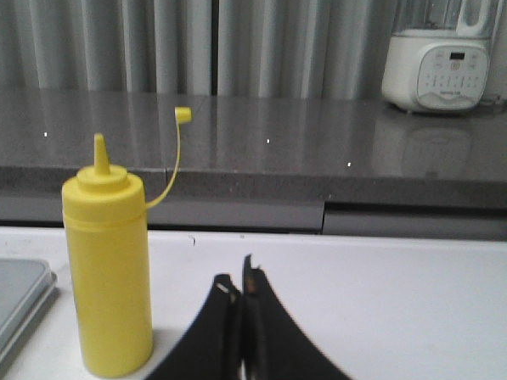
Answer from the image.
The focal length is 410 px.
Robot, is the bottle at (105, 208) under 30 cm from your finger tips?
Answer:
Yes
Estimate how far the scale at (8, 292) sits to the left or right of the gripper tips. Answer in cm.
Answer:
left: 22.1
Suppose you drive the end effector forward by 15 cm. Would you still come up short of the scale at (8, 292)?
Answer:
Yes
